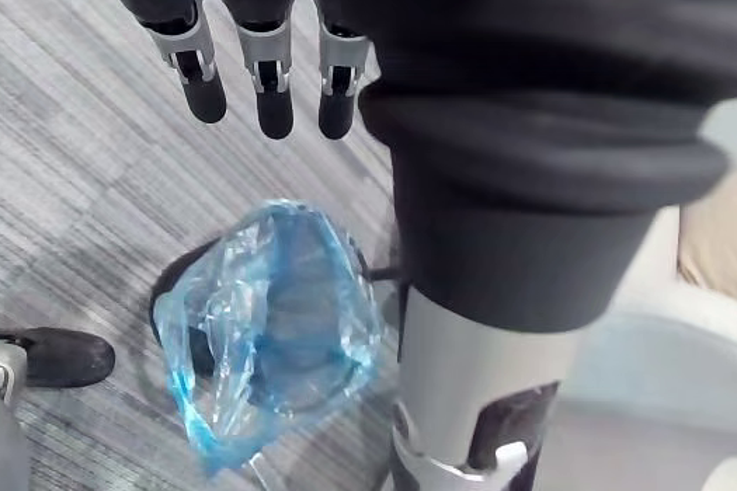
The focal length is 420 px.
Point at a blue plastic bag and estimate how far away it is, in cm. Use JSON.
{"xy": [310, 338], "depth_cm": 53.6}
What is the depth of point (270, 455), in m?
0.664
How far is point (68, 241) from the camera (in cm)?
54.4
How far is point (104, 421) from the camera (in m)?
0.536
